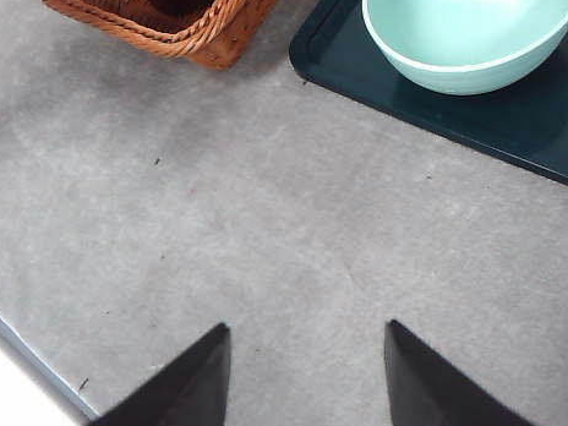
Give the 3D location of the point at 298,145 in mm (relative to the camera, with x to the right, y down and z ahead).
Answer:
(10, -46, 371)

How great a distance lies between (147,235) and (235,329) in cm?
10.0

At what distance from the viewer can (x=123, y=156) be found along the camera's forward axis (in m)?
0.42

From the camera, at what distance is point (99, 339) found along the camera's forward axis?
363mm

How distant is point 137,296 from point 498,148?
0.24m

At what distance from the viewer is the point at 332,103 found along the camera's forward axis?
37.5 cm

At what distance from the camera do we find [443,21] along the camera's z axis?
1.173 feet

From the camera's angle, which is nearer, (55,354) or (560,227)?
(560,227)

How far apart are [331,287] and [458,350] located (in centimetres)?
7.8

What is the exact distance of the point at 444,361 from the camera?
10.0cm

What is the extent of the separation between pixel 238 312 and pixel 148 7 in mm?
280

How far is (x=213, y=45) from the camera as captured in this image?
387 mm

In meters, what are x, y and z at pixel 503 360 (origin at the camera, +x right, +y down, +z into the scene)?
(0.110, 0.074, 0.274)

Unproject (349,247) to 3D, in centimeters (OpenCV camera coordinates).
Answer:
(3.9, 2.1, 32.7)

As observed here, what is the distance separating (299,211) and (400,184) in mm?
66

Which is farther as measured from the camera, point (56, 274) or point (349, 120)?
point (56, 274)

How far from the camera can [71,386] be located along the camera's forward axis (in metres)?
0.36

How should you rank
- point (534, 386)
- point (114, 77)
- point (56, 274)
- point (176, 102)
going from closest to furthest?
point (534, 386) → point (56, 274) → point (176, 102) → point (114, 77)

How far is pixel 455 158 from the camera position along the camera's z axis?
32.7cm

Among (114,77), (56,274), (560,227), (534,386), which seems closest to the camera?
(534,386)

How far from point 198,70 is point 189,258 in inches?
6.18

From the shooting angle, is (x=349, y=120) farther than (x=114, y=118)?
No

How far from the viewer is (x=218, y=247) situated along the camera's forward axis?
35.9 cm
